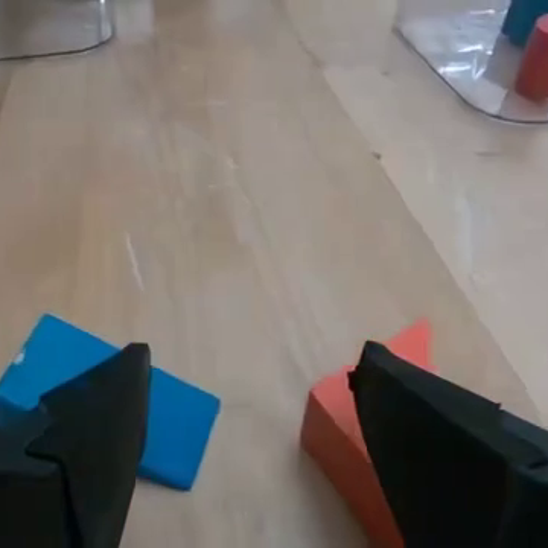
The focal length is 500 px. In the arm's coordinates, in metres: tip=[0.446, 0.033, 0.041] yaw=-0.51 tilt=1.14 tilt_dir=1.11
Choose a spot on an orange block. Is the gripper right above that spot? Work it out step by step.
Orange block: pixel (332, 440)
Spot straight below the gripper: (263, 451)
Error right in the image ~ 0.018 m
Error up in the image ~ -0.005 m (as if seen from straight overhead; perspective puts the point's pixel above the landing spot)
Image right, in the arm's axes = (cos(yaw), sin(yaw)) = (cos(-0.51), sin(-0.51)) = (0.873, -0.488)
Image up, in the arm's axes = (-sin(yaw), cos(yaw)) = (0.488, 0.873)
Move = error right * image right + error up * image up = 0.018 * (0.873, -0.488) + (-0.005) * (0.488, 0.873) = (0.013, -0.013) m
New position = tip + move = (0.446, 0.033) + (0.013, -0.013) = (0.459, 0.020) m
Distance to move = sqrt(0.013**2 + (-0.013)**2) = 0.018 m
Lined up (within 0.02 m)? 0.018 < 0.02, so yes
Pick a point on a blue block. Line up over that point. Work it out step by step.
Blue block: pixel (64, 350)
Spot straight below the gripper: (263, 451)
Error right in the image ~ -0.055 m
Error up in the image ~ 0.020 m
Image right, in the arm's axes = (cos(yaw), sin(yaw)) = (cos(-0.51), sin(-0.51)) = (0.873, -0.488)
Image up, in the arm's axes = (-sin(yaw), cos(yaw)) = (0.488, 0.873)
Move = error right * image right + error up * image up = -0.055 * (0.873, -0.488) + 0.020 * (0.488, 0.873) = (-0.038, 0.044) m
New position = tip + move = (0.446, 0.033) + (-0.038, 0.044) = (0.408, 0.077) m
Distance to move = sqrt((-0.038)**2 + 0.044**2) = 0.058 m
Already lined up (within 0.02 m)? 0.058 >= 0.02, so no
